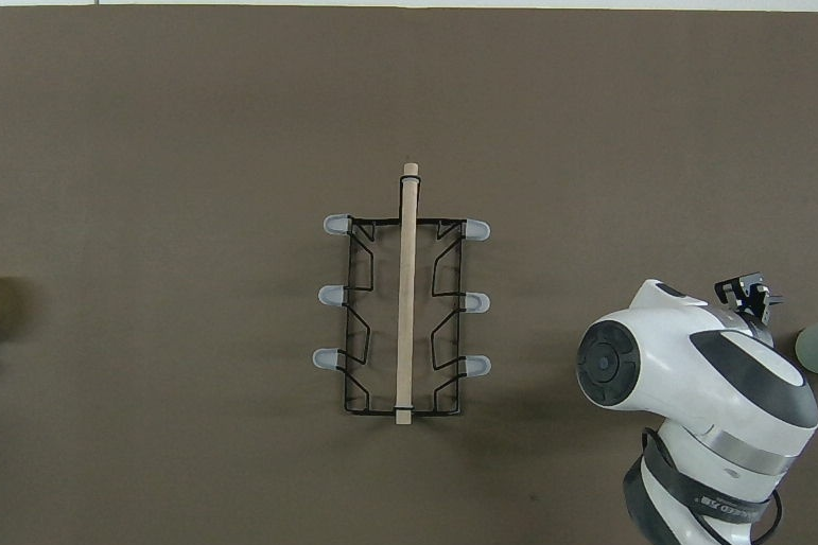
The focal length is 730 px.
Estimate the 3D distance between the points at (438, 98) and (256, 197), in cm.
25.3
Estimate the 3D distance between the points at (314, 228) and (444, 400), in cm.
25.5
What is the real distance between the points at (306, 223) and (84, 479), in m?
0.390
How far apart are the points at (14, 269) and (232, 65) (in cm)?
35.8
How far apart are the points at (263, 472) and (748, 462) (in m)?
0.517
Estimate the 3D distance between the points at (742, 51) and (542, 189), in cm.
30.0
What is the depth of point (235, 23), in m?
0.892
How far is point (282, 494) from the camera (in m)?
0.836
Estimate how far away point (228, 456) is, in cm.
84.1
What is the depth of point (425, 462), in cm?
83.9
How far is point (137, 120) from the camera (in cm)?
88.5
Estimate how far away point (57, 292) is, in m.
0.855
